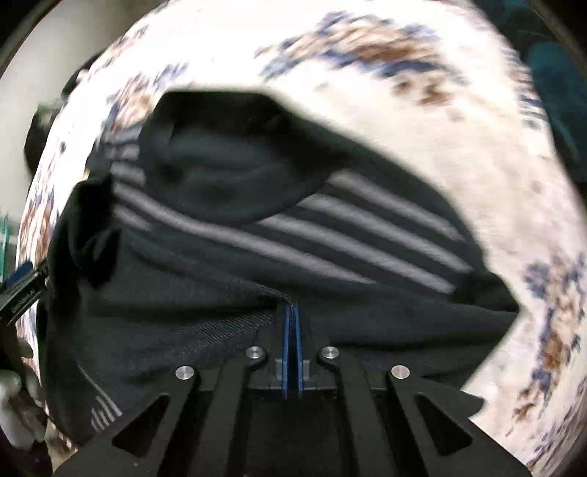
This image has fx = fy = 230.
From where the picture was taken, pixel <279, 328> is about 95 millimeters away.
The camera sees pixel <355, 142> at a depth of 155 millimeters.
Pixel <254, 169> appears at a camera distance of 164 millimeters.
The distance between the lens and pixel <350, 287> is 139 millimeters.
